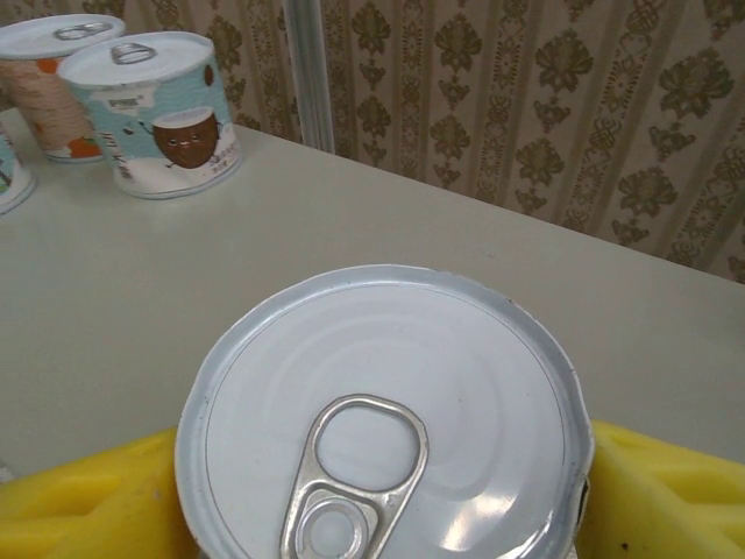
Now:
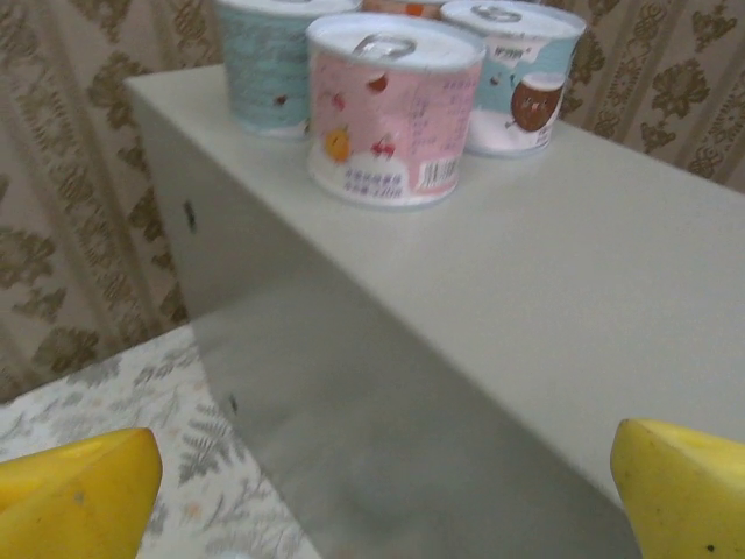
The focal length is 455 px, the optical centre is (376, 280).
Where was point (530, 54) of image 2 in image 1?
[145, 99]
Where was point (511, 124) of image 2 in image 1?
[171, 164]
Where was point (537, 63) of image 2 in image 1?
[159, 106]
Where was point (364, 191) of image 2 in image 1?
out of view
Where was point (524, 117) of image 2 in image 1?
[179, 156]
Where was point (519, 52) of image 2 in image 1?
[133, 101]
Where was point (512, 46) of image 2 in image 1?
[121, 96]
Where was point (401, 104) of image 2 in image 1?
out of view
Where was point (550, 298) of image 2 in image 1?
[153, 363]
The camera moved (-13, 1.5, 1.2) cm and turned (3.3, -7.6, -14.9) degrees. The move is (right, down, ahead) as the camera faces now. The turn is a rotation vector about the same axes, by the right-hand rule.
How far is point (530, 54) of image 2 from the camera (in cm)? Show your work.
Same point in image 1: (145, 99)
Lens distortion: small
Without the rotation = (145, 99) rotated by (-3.3, 7.6, 14.9) degrees = (266, 95)
Shift in x = 266 - 530 = -264 px
Pixels from centre = 266 - 376 = -110 px
Depth = (focal length * move right - pixels from centre * move ahead) / shift = (455 * (-13) - (-110) * 1.2) / (-264) = (-5915 - (-132)) / (-264) = -5783 / (-264) = 21.9 cm
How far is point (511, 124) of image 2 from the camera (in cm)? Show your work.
Same point in image 1: (171, 164)
Lens distortion: small
Without the rotation = (171, 164) rotated by (-3.3, 7.6, 14.9) degrees = (272, 158)
Shift in x = 272 - 511 = -239 px
Pixels from centre = 272 - 376 = -104 px
Depth = (focal length * move right - pixels from centre * move ahead) / shift = (455 * (-13) - (-104) * 1.2) / (-239) = (-5915 - (-124.8)) / (-239) = -5790.2 / (-239) = 24.2 cm
